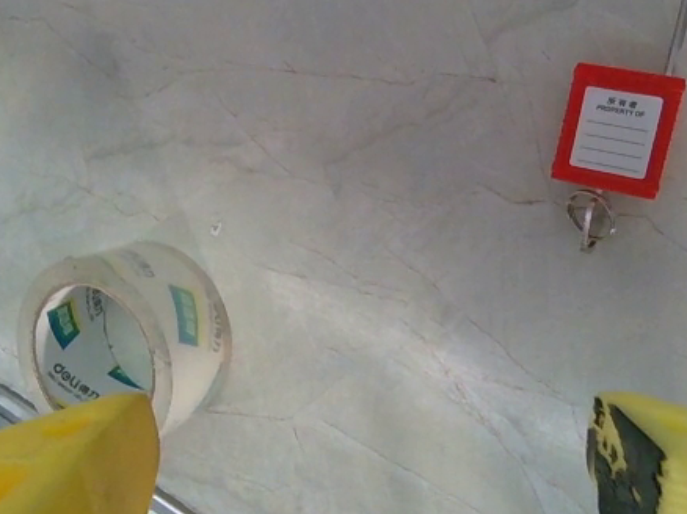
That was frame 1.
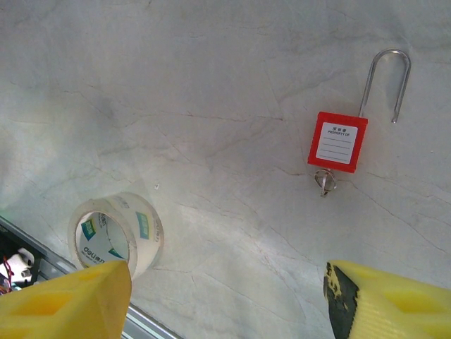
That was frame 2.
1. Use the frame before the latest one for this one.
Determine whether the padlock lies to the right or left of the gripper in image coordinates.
right
